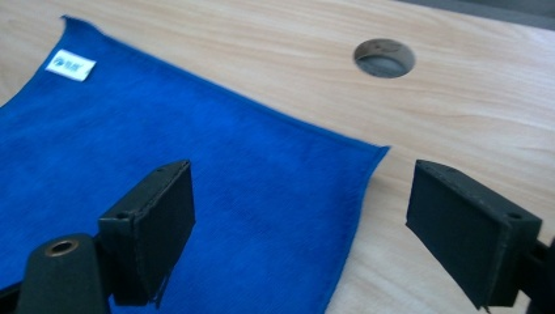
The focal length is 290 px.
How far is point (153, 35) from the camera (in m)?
0.28
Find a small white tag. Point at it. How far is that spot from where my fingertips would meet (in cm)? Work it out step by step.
Where the fingertips would meet: pixel (299, 173), depth ≈ 11.2 cm
Small white tag: pixel (68, 64), depth ≈ 24.9 cm
Forward = object depth − fingertip depth = 24.9 − 11.2 = 13.7 cm
Right of the fingertips ≈ -19.3 cm
Down from the fingertips ≈ -8.8 cm
Distance = √(forward² + right² + down²) = √(13.7² + (-19.3)² + (-8.8)²) = 25.3 cm
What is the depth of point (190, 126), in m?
0.21
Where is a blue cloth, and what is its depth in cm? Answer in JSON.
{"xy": [93, 131], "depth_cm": 21.6}
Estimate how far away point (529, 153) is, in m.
0.18
